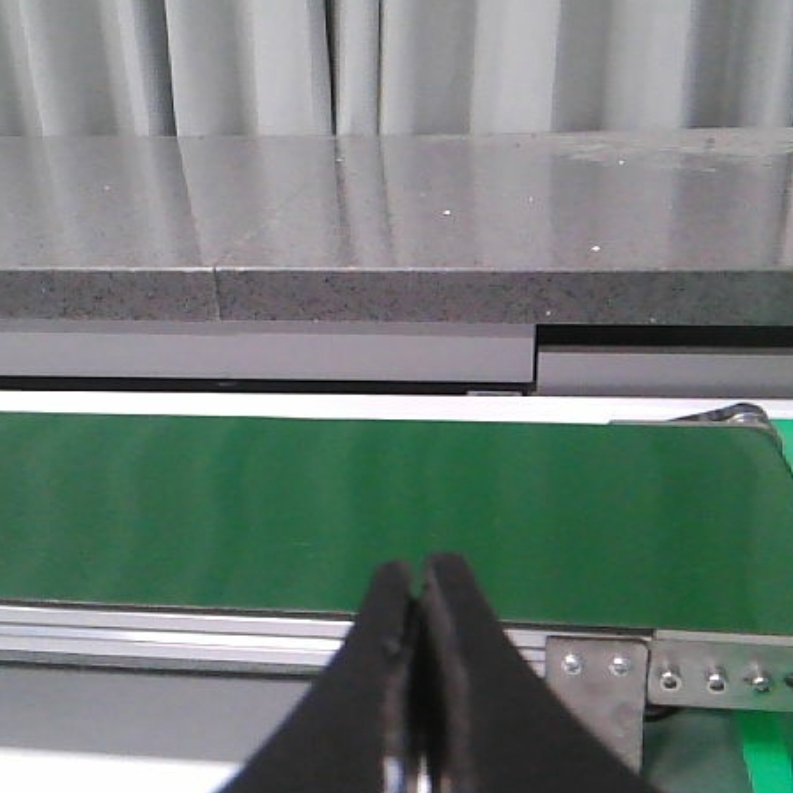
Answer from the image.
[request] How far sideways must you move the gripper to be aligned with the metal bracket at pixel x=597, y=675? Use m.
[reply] 0.059 right
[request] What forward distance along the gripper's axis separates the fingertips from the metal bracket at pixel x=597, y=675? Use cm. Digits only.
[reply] 14.6
